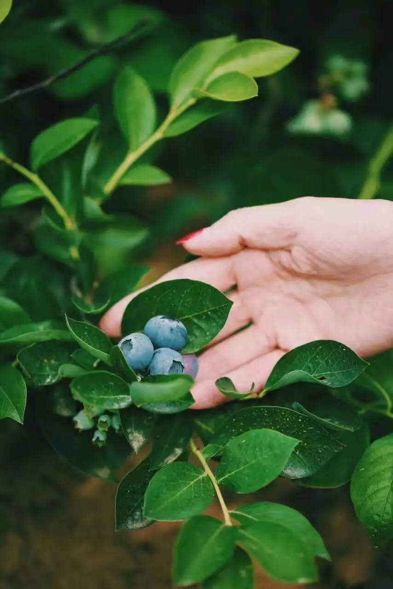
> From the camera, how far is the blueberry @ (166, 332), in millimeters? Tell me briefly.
Around 385 mm.
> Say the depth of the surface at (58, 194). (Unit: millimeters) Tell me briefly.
446 mm.
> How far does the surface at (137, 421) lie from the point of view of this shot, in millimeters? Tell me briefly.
It's about 383 mm away.
